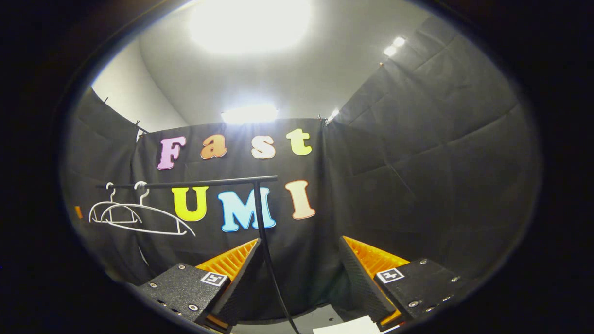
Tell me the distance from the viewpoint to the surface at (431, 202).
Approximately 0.401 meters
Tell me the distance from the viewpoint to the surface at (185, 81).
Approximately 1.611 meters
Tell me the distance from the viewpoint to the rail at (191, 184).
Approximately 0.369 meters
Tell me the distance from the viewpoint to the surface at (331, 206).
Approximately 1.025 meters
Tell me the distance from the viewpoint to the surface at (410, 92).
Approximately 0.498 meters
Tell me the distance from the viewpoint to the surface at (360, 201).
Approximately 0.814 meters
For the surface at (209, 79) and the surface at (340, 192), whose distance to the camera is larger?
The surface at (209, 79)
